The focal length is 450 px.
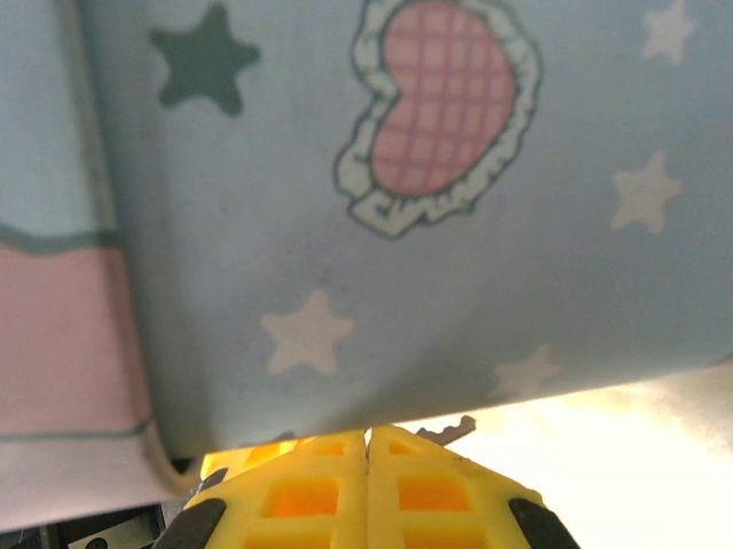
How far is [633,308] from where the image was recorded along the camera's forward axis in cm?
6.0

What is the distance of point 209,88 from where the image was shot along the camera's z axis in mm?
45

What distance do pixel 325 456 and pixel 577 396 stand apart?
73mm

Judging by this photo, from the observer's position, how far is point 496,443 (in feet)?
0.494

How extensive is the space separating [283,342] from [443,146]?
0.029 m

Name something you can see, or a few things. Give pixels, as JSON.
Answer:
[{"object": "dark key", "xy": [449, 430]}]

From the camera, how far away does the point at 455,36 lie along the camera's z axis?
0.046 meters

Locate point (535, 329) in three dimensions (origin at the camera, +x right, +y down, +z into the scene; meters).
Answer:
(0.022, 0.007, 0.059)

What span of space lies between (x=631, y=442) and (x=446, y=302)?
0.077 m

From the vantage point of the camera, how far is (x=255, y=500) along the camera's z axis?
6.5 cm

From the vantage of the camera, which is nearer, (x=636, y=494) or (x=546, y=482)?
(x=636, y=494)

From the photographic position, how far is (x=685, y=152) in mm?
54

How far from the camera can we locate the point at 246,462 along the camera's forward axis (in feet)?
0.352

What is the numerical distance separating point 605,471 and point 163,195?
117 mm

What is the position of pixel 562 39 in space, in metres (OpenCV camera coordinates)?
(0.021, -0.026, 0.048)

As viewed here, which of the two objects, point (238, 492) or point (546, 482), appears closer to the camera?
point (238, 492)

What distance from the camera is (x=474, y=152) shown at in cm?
5.1

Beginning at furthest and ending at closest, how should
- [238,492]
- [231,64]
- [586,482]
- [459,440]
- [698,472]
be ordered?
[459,440] → [586,482] → [698,472] → [238,492] → [231,64]
